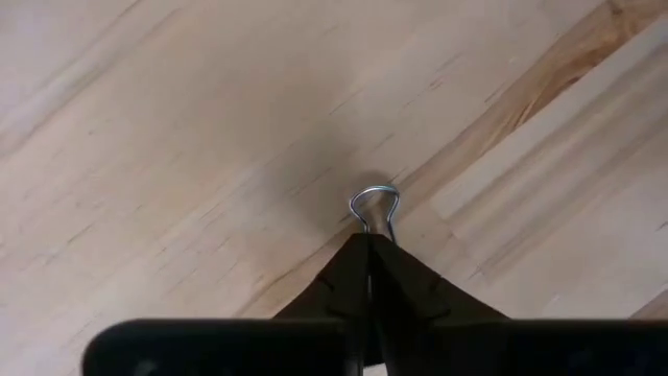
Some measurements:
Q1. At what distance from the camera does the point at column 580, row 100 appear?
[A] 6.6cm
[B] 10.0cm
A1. B

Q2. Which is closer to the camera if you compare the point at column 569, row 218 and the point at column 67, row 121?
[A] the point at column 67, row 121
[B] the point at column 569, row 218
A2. A

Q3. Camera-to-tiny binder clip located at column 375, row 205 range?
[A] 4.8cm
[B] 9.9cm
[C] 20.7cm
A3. B

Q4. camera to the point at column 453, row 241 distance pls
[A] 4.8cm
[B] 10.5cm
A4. B

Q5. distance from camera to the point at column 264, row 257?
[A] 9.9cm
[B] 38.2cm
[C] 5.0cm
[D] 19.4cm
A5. A

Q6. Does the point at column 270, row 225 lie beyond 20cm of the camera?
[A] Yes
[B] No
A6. B

